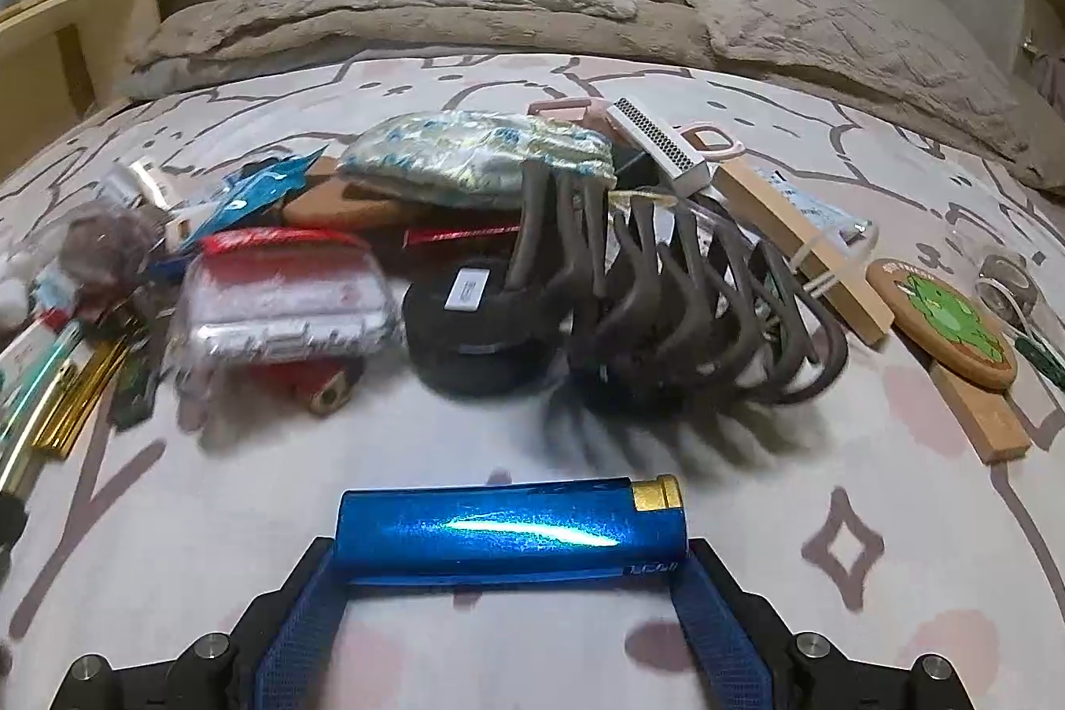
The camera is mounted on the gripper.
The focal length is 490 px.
1. Should the shiny blue lighter at (536, 533) go down or up in the frame in order to reach the round cork lid at (915, 288)?
up
2. Horizontal position check: is the shiny blue lighter at (536, 533) right or left of the round cork lid at (915, 288) in the image?
left
3. How does the shiny blue lighter at (536, 533) compare with the round cork lid at (915, 288) in distance from the camera? Answer farther or closer.
closer
